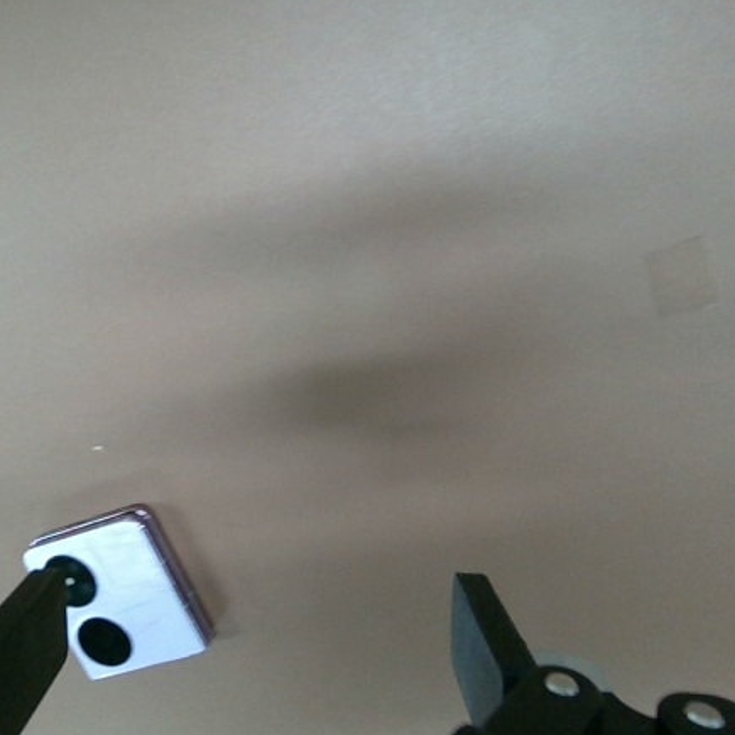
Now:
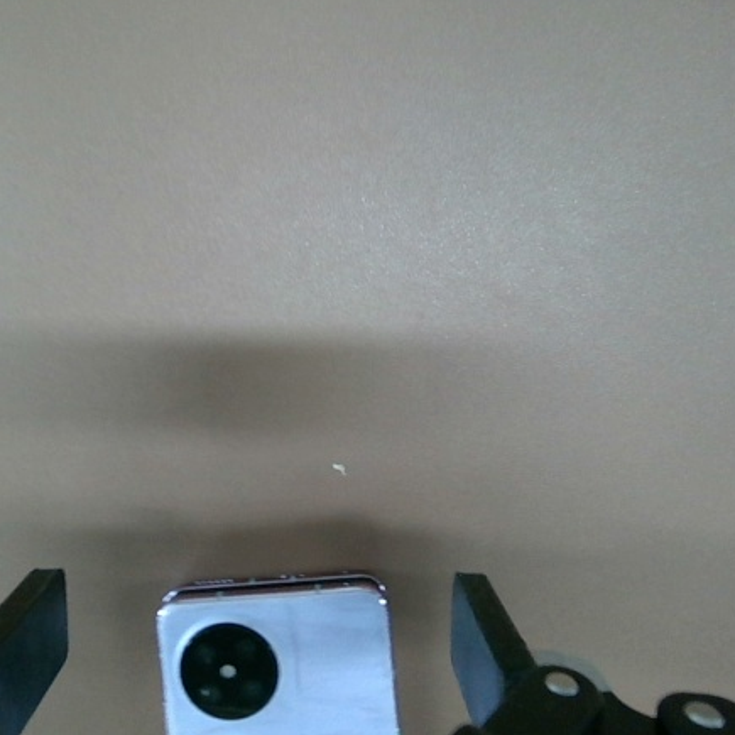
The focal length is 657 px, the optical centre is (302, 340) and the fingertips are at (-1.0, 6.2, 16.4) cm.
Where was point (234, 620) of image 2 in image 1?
[63, 552]
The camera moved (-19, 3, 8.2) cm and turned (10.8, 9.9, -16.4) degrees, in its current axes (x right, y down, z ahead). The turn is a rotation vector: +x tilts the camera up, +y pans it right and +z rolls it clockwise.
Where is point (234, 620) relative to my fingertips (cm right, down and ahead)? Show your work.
In image 1: (63, 552)
Lens distortion: small
With the camera's turn undone = (63, 552) rotated by (-10.8, -9.9, 16.4) degrees = (-181, 616)
Parallax in x = -181 − 234 = -415 px
Pixels from centre = -181 − 302 = -483 px
Depth = (focal length × move right − pixels from centre × move ahead) ÷ parallax = (657 × (-19) − (-483) × 8.2) ÷ (-415) = (-12483 − (-3960.6)) ÷ (-415) = -8522.4 ÷ (-415) = 20.5 cm
Right of the camera = (x − centre x) × depth ÷ focal length = (234 − 302) × 20.5 ÷ 657 = -2.1 cm
Down from the camera = (y − centre y) × depth ÷ focal length = (620 − 340) × 20.5 ÷ 657 = 8.7 cm
From the fingertips = (right, down, depth) − fingertips = (-2.1, 8.7, 20.5) − (-1.0, 6.2, 16.4) = (-1.1, 2.5, 4.1) cm
Would closing now pinch that exact spot? no
